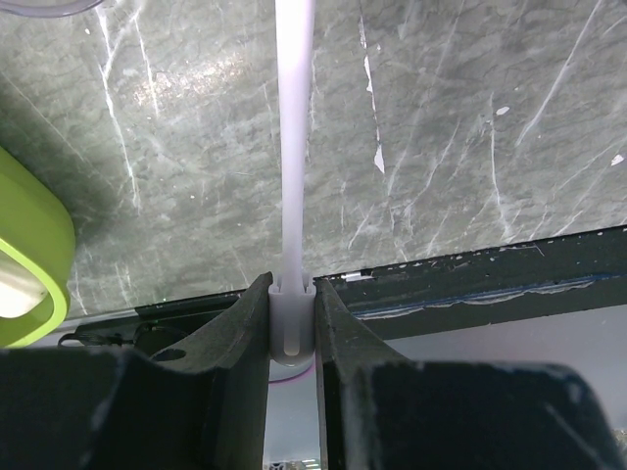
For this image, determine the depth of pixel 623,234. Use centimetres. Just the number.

33.5

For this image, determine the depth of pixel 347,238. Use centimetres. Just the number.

33.7

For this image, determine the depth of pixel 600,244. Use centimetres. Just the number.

34.3

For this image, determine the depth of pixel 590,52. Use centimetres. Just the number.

23.2

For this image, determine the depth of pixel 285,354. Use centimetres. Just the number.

13.0

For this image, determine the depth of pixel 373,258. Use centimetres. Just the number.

35.5

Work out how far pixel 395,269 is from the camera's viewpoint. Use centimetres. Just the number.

36.4

